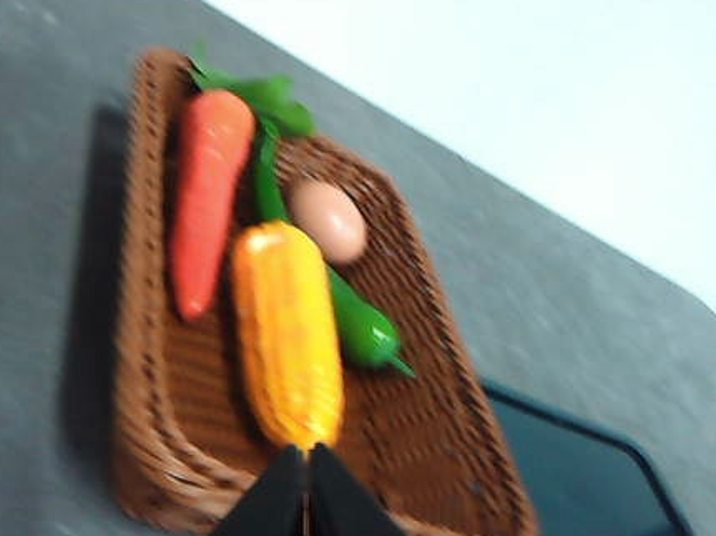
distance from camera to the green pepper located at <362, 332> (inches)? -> 15.7 in
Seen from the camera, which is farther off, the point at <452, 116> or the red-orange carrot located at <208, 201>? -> the point at <452, 116>
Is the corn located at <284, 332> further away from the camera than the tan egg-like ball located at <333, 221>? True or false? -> false
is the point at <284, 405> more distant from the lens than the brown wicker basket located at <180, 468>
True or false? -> true
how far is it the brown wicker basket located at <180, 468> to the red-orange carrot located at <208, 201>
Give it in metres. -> 0.182 m
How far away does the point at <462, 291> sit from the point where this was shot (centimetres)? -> 63.4 cm
